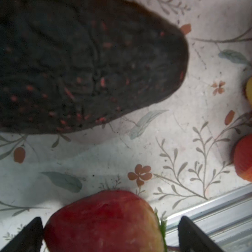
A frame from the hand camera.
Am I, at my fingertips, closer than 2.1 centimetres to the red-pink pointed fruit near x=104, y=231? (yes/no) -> yes
